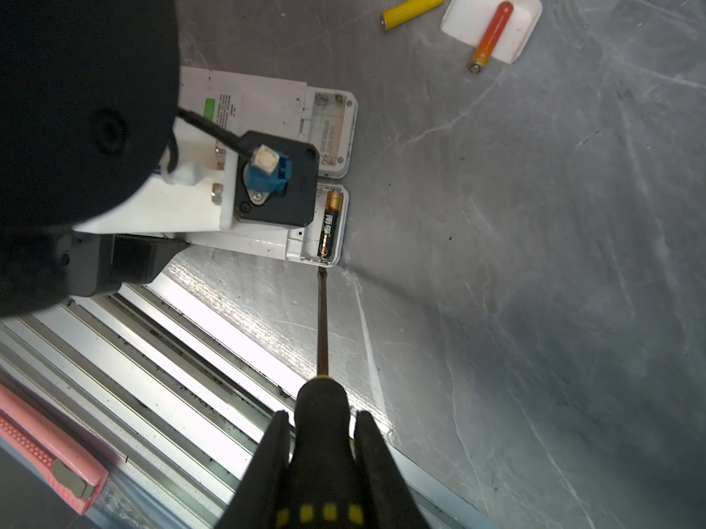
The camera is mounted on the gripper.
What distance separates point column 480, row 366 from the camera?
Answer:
about 21.7 cm
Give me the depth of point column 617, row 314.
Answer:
about 21.8 cm
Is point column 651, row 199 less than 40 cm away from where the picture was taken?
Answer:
yes
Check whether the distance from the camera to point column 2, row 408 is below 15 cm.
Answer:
no
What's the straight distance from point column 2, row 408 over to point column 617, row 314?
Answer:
about 44.0 cm
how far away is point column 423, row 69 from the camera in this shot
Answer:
about 21.4 cm
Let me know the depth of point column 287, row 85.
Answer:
about 19.5 cm
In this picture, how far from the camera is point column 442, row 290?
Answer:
about 21.6 cm
